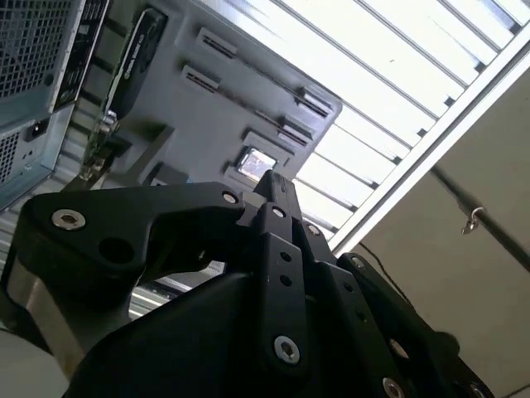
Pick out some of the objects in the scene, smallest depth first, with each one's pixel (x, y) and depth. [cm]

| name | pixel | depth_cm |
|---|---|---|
| metal computer case | [46, 46] | 24.1 |
| black graphics card | [129, 78] | 26.0 |
| gray plastic tray | [203, 64] | 31.7 |

